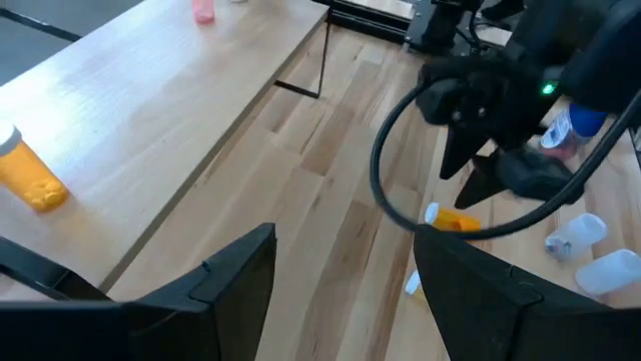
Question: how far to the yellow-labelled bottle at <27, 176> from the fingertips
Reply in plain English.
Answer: Measured at the fingertips, my distance to the yellow-labelled bottle at <27, 176> is 21.0 cm.

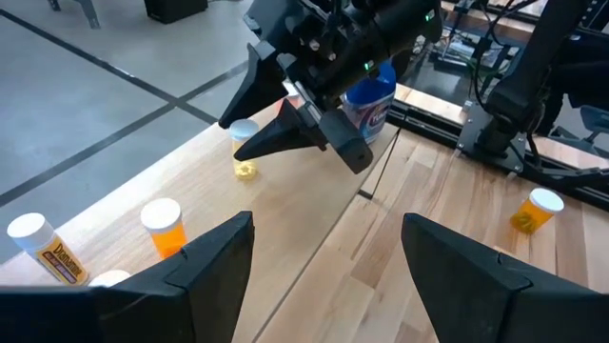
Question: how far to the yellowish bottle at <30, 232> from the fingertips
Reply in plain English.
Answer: Measured at the fingertips, my distance to the yellowish bottle at <30, 232> is 19.5 cm.

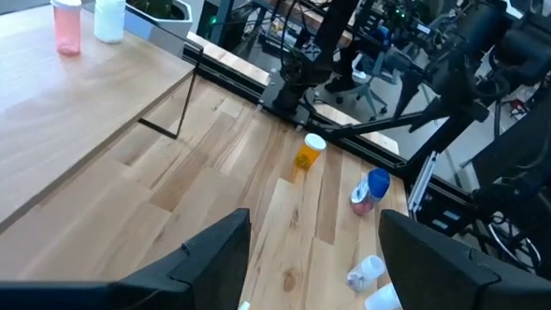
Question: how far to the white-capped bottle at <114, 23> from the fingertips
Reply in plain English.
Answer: Measured at the fingertips, my distance to the white-capped bottle at <114, 23> is 43.1 cm.

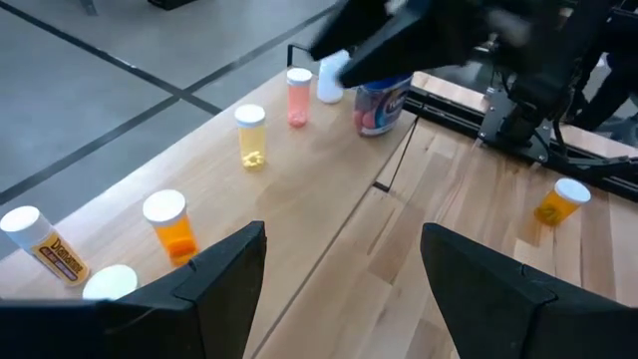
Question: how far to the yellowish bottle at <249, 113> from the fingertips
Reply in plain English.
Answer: Measured at the fingertips, my distance to the yellowish bottle at <249, 113> is 21.0 cm.

